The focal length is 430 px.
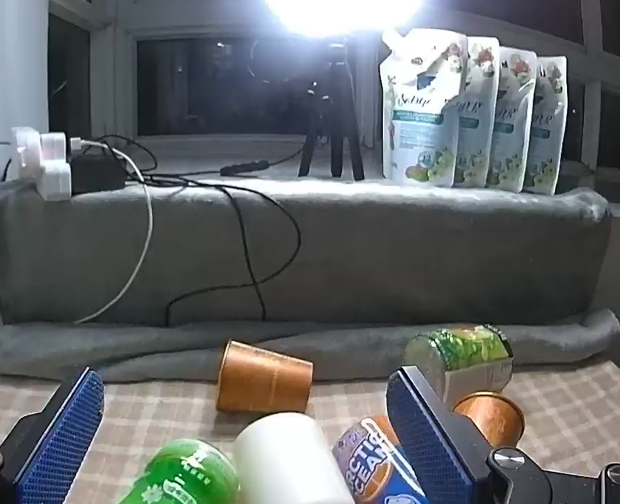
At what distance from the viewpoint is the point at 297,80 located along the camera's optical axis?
118.4 cm

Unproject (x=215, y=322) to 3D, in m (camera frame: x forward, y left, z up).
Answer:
(0.471, 0.106, -0.079)

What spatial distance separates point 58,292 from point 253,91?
2.990 feet

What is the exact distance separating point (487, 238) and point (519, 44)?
1.078 m

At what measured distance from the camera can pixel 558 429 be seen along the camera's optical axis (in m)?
0.379

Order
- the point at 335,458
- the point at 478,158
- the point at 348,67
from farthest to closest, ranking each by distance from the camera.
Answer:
the point at 478,158 → the point at 348,67 → the point at 335,458

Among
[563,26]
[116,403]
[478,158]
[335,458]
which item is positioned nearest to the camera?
[335,458]

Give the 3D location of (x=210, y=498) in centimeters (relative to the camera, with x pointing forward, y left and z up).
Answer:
(24.7, 6.1, -16.4)

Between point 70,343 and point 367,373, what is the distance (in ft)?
1.096

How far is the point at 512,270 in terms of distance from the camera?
0.512 meters

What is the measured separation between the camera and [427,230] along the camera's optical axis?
47.9 centimetres

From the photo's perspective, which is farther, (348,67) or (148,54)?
(148,54)

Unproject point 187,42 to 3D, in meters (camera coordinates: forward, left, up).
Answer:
(1.091, 0.332, 0.602)

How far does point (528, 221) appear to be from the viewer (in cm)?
49.6

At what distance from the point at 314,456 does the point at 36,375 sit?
1.086 feet

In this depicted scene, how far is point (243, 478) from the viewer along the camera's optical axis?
269 millimetres

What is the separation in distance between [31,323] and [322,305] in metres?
0.352

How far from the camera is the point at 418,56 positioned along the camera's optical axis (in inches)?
21.73

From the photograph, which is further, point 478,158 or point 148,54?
point 148,54

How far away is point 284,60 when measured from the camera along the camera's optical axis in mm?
1154

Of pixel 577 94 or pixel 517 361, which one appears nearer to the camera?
pixel 517 361

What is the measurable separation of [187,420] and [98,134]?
0.937 meters

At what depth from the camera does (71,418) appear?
88 millimetres
